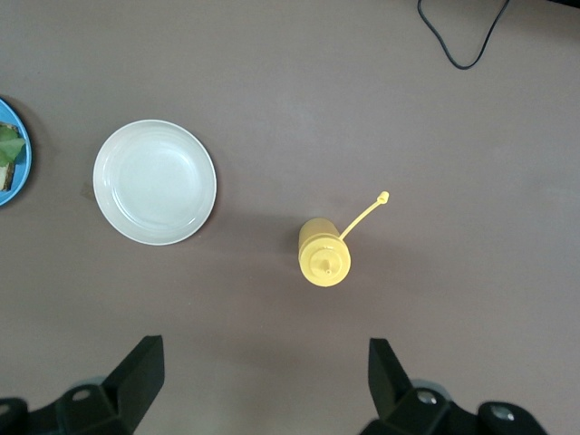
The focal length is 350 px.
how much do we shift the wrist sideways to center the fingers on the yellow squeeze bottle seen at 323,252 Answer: 0.051 metres to the right
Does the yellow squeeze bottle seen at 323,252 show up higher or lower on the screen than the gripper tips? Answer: Higher
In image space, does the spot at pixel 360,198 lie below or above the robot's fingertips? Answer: Above
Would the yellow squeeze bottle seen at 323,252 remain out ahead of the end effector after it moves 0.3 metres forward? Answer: No
